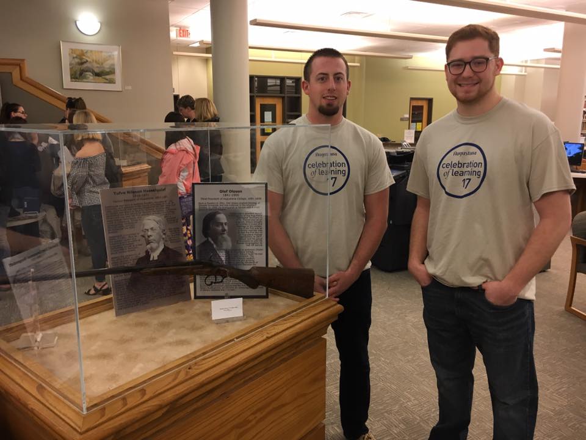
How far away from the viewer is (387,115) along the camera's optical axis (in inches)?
547

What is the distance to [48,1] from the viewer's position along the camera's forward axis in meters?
5.92

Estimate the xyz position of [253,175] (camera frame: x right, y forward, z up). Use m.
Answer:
(-0.10, 1.22, 0.12)

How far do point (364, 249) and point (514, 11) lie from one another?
17.5 feet

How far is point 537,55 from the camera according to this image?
41.9ft

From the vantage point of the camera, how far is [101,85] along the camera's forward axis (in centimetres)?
641

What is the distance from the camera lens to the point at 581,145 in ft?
20.1

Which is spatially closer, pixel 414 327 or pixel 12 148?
pixel 12 148

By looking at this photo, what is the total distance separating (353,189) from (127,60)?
235 inches

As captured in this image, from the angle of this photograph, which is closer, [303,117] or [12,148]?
[12,148]

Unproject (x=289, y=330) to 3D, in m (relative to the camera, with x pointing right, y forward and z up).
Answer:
(-0.01, 1.09, -0.26)

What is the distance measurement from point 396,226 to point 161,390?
3550 mm

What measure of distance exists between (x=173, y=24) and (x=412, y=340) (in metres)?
8.15

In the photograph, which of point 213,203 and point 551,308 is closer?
point 213,203

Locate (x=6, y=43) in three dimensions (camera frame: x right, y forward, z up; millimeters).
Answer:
(-3555, 5711, 2184)

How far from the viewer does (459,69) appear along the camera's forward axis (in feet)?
4.62

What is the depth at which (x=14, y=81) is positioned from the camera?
17.5 feet

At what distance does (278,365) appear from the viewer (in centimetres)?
110

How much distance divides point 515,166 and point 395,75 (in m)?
13.3

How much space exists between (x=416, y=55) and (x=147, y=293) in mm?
13814

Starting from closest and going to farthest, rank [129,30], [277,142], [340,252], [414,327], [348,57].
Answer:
1. [277,142]
2. [340,252]
3. [414,327]
4. [129,30]
5. [348,57]

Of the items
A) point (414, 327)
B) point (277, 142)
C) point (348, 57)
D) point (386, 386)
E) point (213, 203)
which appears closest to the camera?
point (213, 203)

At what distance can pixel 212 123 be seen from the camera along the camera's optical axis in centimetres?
120
